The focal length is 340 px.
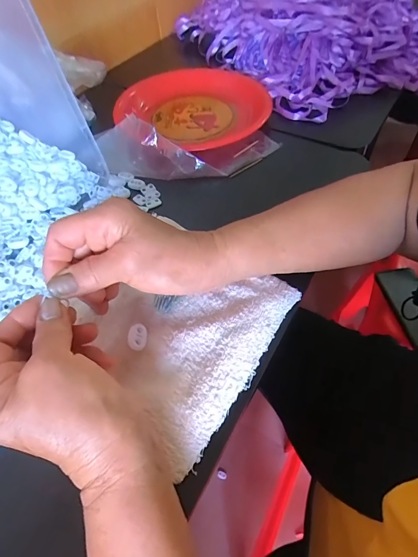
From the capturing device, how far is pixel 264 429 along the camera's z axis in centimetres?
88.3

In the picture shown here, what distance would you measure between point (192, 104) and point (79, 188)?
26.1 cm

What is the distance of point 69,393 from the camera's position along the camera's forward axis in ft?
0.597

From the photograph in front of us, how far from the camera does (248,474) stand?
85.3cm

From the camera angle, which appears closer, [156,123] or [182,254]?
[182,254]

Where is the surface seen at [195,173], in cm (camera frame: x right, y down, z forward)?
(-1.7, -13.5, 43.3)

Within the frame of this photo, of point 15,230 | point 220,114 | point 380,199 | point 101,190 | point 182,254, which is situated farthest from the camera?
point 220,114

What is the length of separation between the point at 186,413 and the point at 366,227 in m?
0.215

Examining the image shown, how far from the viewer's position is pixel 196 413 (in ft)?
0.812

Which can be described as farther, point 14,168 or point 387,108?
point 387,108

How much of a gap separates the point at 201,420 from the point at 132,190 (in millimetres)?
298

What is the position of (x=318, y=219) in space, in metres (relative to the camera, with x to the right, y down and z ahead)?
(0.094, -0.051, 0.290)

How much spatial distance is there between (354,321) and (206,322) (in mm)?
987

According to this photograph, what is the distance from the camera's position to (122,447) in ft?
0.599

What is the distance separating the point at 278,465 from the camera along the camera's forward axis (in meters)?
0.864

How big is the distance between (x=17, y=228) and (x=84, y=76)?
9.31 inches

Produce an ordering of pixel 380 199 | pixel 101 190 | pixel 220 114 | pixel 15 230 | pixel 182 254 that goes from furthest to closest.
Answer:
pixel 220 114 → pixel 101 190 → pixel 15 230 → pixel 380 199 → pixel 182 254

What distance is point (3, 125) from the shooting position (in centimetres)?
42.4

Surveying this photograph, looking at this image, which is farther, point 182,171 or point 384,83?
point 384,83

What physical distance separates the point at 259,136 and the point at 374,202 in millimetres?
238

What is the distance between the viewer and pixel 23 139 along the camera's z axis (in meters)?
0.419

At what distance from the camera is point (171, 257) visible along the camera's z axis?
0.774 feet

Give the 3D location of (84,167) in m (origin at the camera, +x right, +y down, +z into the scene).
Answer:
(-0.155, -0.138, 0.420)
